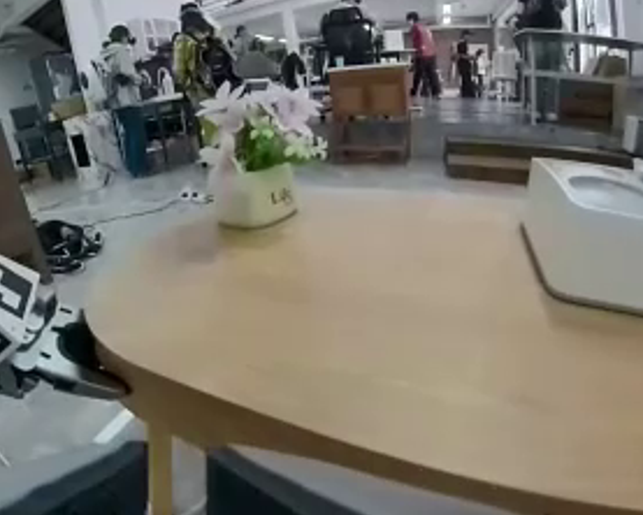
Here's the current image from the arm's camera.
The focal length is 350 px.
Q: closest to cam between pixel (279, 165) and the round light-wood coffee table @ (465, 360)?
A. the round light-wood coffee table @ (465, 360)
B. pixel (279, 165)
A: A
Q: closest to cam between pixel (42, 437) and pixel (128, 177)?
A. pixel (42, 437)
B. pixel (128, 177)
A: A
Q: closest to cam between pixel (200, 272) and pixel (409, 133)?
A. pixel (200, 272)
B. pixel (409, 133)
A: A
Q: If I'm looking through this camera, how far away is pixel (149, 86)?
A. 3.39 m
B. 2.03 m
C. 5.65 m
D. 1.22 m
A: A
